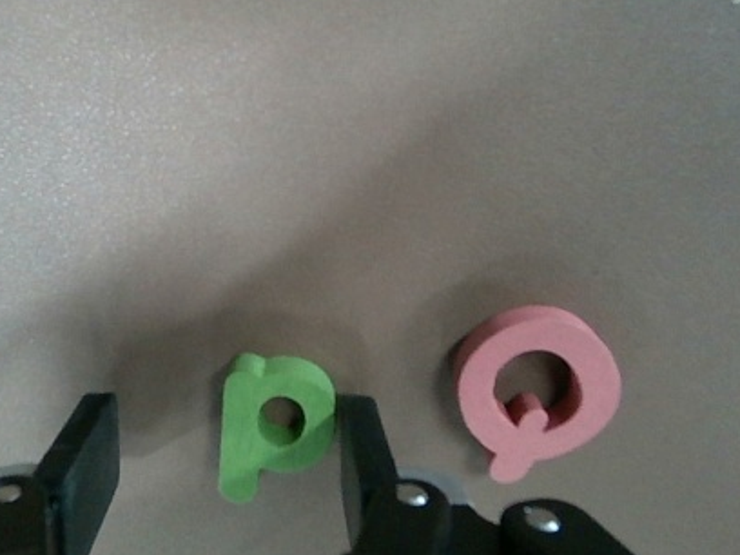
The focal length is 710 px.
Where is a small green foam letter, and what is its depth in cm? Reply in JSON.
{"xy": [258, 445], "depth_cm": 15.2}
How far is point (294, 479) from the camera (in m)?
0.16
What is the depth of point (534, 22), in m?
0.14
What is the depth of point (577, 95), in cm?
13.9
